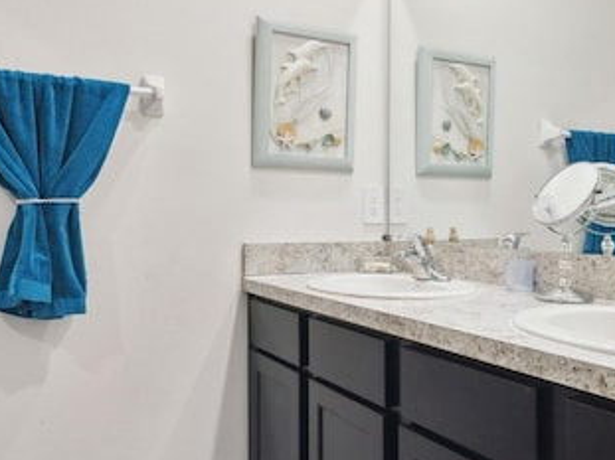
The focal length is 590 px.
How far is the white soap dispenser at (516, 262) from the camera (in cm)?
154.6
